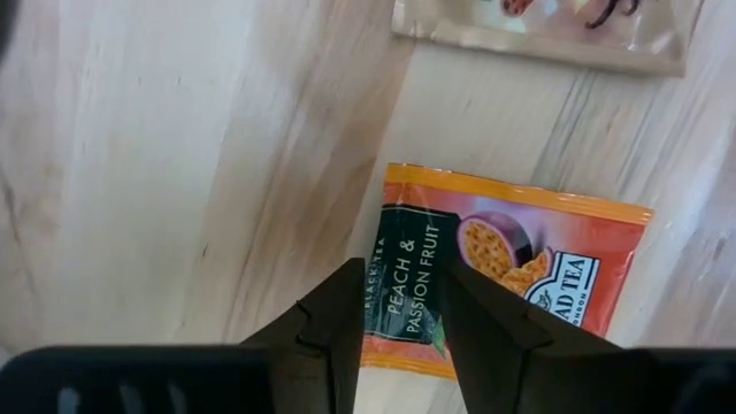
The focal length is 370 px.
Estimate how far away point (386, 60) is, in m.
0.098
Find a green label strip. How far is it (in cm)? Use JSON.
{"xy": [405, 282], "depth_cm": 10.4}
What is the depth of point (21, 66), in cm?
10.1
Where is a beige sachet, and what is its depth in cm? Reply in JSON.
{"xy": [541, 23], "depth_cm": 9.1}
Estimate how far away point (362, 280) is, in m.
0.092
